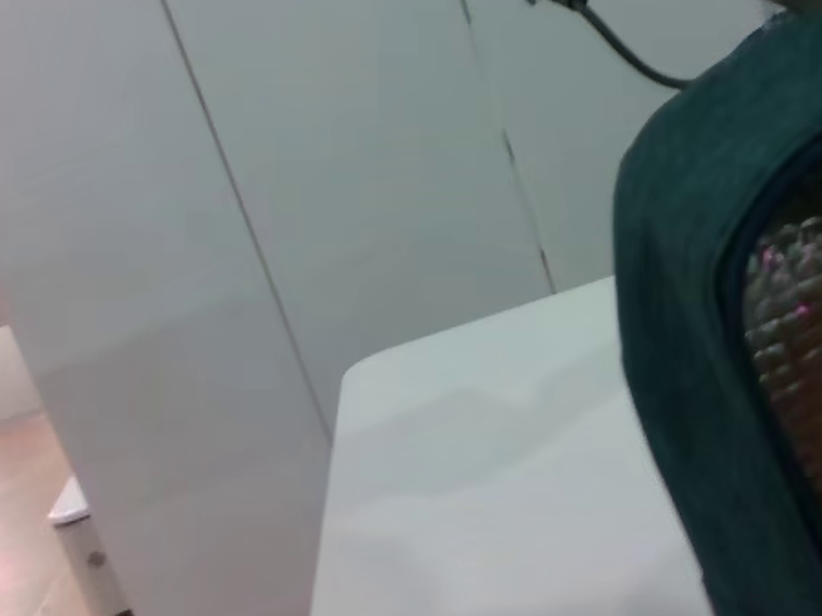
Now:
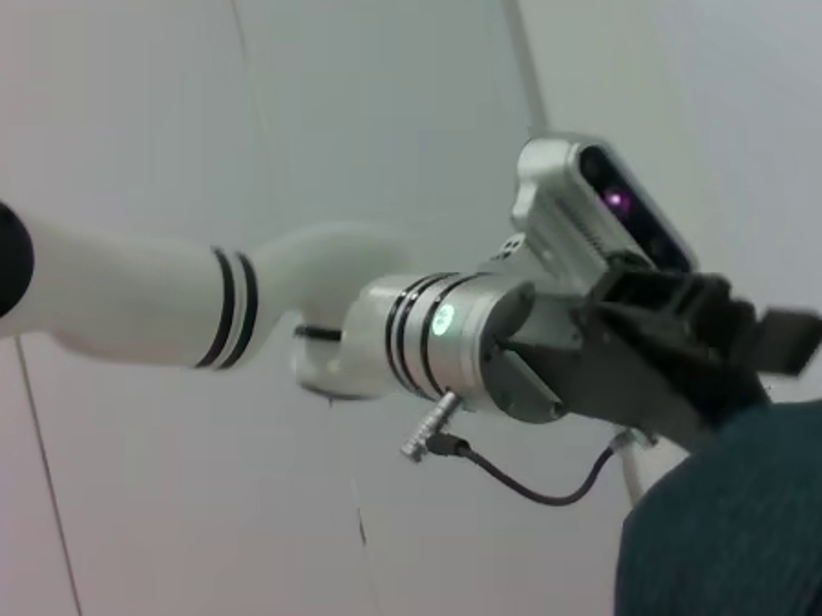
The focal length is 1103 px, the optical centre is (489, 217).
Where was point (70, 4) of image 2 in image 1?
out of view
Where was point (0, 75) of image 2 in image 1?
out of view
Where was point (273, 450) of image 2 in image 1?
[410, 62]
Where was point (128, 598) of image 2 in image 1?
[290, 205]
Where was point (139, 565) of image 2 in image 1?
[296, 175]
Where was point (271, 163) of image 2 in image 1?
out of view
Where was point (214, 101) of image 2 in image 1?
out of view
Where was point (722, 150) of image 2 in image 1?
out of view
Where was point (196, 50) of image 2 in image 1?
out of view
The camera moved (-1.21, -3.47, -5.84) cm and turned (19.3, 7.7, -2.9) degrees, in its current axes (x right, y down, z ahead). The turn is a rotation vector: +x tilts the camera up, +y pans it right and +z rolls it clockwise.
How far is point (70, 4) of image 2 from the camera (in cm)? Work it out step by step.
In image 1: out of view, so can't triangulate
Depth: about 145.5 cm
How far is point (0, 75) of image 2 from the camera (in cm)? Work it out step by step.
In image 1: out of view, so can't triangulate
Depth: about 143.4 cm
